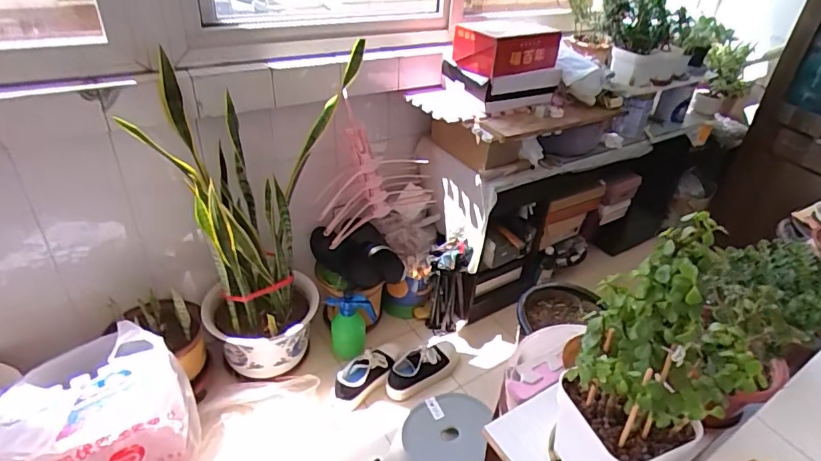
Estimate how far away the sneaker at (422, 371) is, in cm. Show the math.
Edges: (385, 388), (455, 349)
True span parallel to the image plane ≈ 25.2 cm
Span in pixels = √((455 - 385)² + (388 - 349)²) = 80 px
Focal length ≈ 510 px
Depth = focal length · true span / span in pixels = 510 · 25.2 / 80 = 160.7 cm
